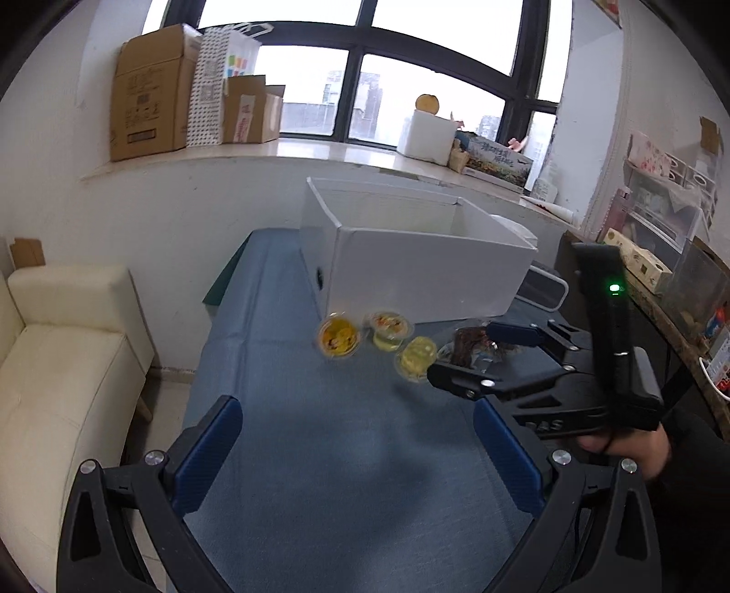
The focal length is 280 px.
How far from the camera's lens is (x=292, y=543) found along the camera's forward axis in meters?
0.14

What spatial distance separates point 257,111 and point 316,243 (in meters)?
0.60

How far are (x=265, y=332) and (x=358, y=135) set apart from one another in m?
0.99

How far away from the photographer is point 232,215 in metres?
0.53

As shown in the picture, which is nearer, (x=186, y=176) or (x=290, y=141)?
(x=186, y=176)

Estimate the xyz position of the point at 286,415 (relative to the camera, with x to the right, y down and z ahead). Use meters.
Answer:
(-0.061, 0.083, 0.216)

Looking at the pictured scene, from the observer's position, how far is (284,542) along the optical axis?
135 mm

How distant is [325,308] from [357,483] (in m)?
0.17

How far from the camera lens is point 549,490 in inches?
2.18

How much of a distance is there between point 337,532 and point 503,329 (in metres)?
0.22

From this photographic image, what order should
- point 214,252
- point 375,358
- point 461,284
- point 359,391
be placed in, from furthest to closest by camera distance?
point 214,252, point 461,284, point 375,358, point 359,391

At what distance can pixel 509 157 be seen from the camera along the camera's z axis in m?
0.79

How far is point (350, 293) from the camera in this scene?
28.0 centimetres

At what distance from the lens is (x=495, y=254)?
0.30m

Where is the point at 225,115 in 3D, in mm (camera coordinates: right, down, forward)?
(-383, -566, 575)

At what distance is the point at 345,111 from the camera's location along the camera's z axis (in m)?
0.85

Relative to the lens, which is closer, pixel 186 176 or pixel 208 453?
pixel 208 453

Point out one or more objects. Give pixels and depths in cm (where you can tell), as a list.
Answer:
- cups (339, 338): 26.9 cm
- box (424, 269): 28.8 cm
- cluttered shelf (662, 219)
